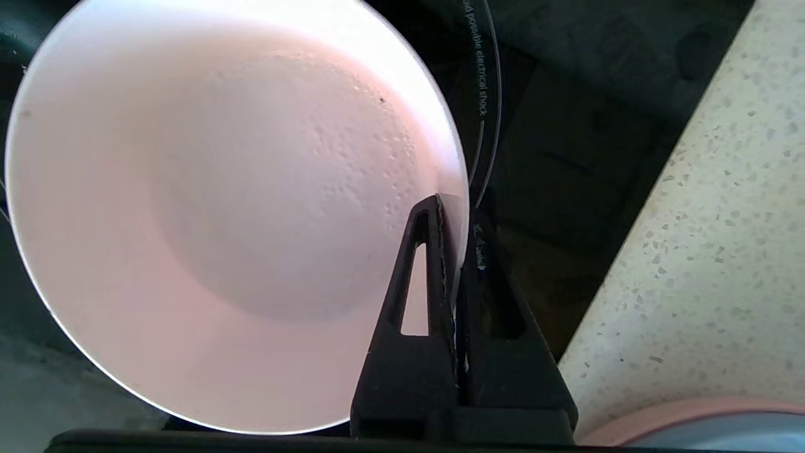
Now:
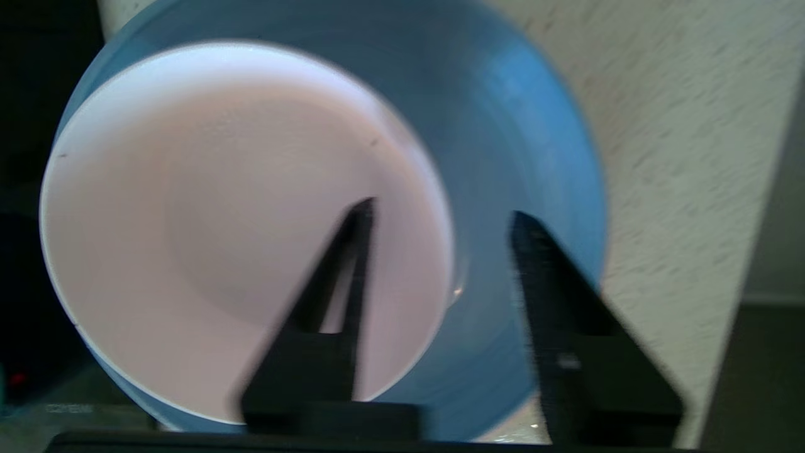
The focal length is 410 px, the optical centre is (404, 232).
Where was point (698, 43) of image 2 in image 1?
out of view
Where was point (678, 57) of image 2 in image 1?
out of view
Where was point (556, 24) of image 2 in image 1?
out of view
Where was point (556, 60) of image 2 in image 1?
out of view
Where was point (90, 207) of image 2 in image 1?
out of view
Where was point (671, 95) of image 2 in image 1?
out of view
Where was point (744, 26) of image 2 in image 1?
out of view
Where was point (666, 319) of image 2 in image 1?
out of view
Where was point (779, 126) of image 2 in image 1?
out of view
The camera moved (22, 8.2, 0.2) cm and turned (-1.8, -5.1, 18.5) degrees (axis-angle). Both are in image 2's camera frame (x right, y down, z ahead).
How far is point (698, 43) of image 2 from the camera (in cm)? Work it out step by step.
Match in image 1: out of view, so can't triangulate
Depth by eye ~ 17.4 cm
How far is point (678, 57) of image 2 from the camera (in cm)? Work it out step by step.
Match in image 1: out of view, so can't triangulate
Depth by eye ~ 17.4 cm
